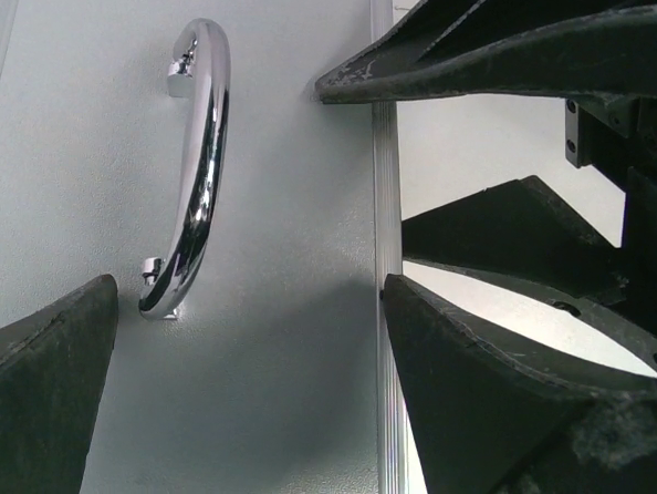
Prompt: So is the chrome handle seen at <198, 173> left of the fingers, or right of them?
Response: Left.

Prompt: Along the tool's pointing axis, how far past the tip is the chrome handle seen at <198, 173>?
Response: 1.2 cm.

